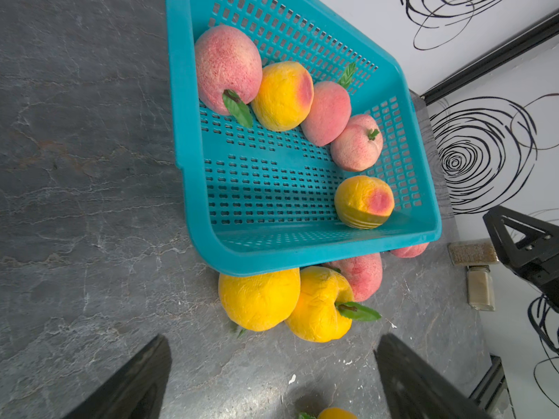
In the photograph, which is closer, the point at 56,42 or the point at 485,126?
the point at 56,42

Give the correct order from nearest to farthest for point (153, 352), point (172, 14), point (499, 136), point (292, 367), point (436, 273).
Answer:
point (153, 352), point (172, 14), point (292, 367), point (436, 273), point (499, 136)

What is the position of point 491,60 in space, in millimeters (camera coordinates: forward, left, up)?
(656, -572, 378)

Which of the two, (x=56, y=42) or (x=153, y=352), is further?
(x=56, y=42)

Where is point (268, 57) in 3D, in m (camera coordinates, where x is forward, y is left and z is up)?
(0.297, 0.015, 0.180)

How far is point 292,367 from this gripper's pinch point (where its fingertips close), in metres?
0.21

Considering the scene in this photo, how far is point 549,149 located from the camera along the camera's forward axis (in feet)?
1.93

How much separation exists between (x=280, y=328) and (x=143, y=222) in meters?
0.18

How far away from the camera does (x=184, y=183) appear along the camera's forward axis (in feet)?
0.43

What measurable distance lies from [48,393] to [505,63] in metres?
1.03

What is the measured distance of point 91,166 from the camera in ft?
0.63

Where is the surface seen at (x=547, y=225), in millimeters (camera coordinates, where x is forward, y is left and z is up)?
(314, -347, -19)

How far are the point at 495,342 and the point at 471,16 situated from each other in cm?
76.7

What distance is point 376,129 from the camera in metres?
0.33

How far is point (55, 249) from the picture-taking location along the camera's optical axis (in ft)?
0.55

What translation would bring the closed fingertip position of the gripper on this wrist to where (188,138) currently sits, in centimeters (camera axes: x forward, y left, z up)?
(4.1, 5.1, 9.0)

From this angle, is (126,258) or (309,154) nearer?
(126,258)

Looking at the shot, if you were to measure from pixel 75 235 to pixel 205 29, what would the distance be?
22.2cm

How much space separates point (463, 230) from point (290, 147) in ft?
2.19

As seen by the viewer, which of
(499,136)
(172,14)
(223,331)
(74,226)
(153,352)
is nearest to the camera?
(153,352)

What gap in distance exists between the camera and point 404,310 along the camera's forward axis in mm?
425

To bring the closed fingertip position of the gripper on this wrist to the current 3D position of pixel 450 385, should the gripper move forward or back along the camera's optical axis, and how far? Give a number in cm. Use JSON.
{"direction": "back", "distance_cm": 2.6}

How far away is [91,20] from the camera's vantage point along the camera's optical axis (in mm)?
218

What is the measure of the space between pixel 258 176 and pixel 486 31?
0.71 meters

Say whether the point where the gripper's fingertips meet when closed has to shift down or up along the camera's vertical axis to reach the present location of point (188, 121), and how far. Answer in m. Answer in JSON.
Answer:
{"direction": "up", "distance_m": 0.100}

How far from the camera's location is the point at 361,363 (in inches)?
13.11

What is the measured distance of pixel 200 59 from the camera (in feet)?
0.71
